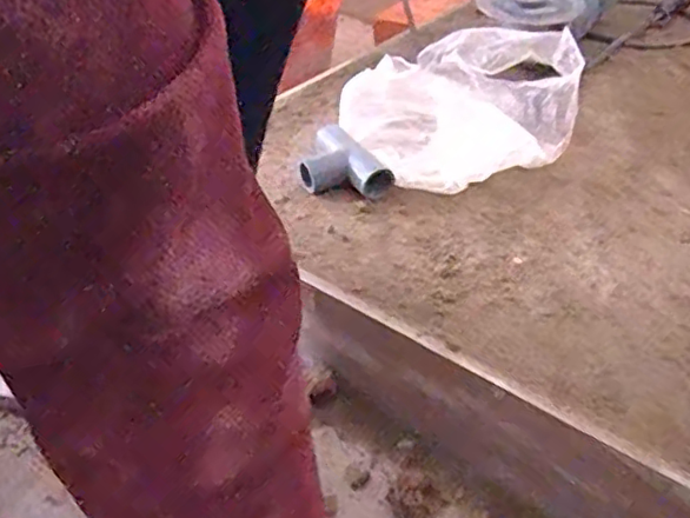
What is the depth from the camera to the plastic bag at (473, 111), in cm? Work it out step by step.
Edge pixels: (348, 133), (584, 58)
Actual span across the line of sight ≈ 20.8 cm
Span in the image = √((584 − 348)² + (133 − 58)²) = 248 px
Focal length ≈ 700 px
Distance from the camera = focal length × actual span ÷ span in the image = 700 × 20.8 ÷ 248 = 58.7 cm
